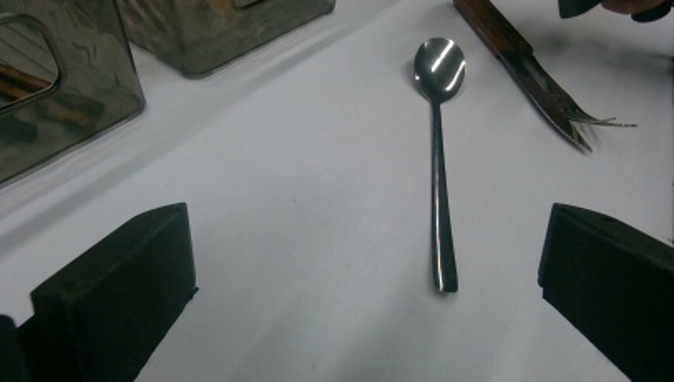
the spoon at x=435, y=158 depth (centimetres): 20
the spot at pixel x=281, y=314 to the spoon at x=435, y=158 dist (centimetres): 12
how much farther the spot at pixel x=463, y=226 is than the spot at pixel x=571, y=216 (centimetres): 9
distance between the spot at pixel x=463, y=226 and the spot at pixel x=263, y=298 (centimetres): 10
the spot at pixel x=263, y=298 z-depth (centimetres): 14
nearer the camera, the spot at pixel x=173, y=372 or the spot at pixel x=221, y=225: spot at pixel x=173, y=372
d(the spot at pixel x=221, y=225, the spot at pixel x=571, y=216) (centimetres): 13
